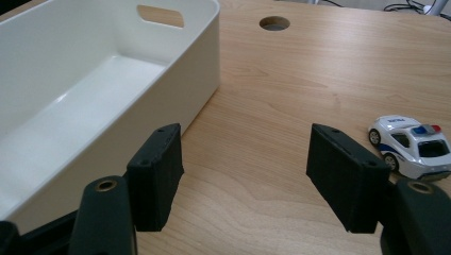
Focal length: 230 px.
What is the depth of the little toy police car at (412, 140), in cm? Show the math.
Real size ≈ 4.4 cm
Edge pixels: (403, 173), (418, 122)
Size in pixels = √((418 − 403)² + (173 − 122)²) = 53 px
Depth = focal length × real size / size in pixels = 230 × 4.4 / 53 = 19.1 cm
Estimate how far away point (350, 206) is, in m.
0.074
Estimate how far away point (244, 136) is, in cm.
23.6
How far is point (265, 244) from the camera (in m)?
0.171
